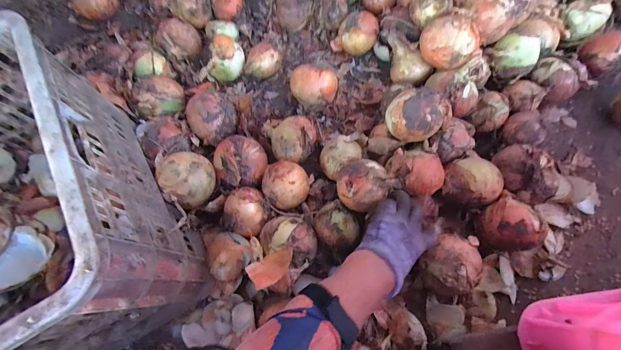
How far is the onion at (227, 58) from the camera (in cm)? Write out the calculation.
Edge pixels: (224, 34), (224, 82)
Actual span ≈ 9.4 cm
Span in pixels = 82 - 34 = 48 px
Focal length ≈ 310 px
Distance from the camera = focal length · actual span / span in pixels = 310 · 9.4 / 48 = 60.7 cm
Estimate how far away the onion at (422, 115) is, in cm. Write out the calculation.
Edge pixels: (384, 114), (451, 114)
Actual span ≈ 10.3 cm
Span in pixels = 451 - 384 = 67 px
Distance from the camera = focal length · actual span / span in pixels = 310 · 10.3 / 67 = 47.7 cm
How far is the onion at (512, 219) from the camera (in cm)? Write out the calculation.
Edge pixels: (476, 227), (548, 228)
Actual span ≈ 10.8 cm
Span in pixels = √((548 - 476)² + (228 - 227)²) = 72 px
Distance from the camera = focal length · actual span / span in pixels = 310 · 10.8 / 72 = 46.5 cm
